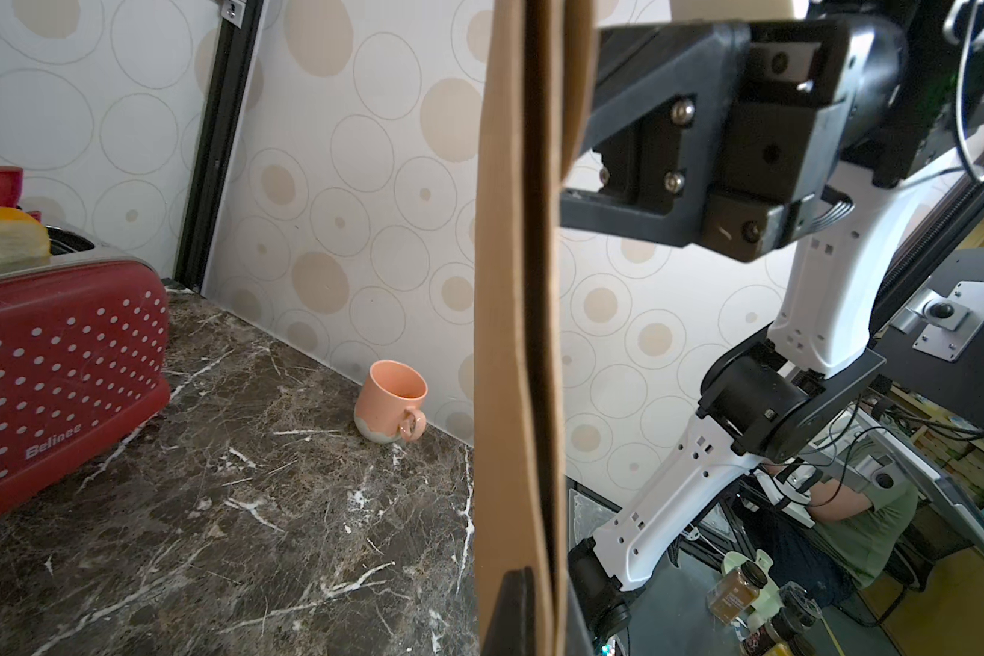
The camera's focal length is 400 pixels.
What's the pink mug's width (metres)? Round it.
0.10

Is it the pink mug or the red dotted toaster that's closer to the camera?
red dotted toaster

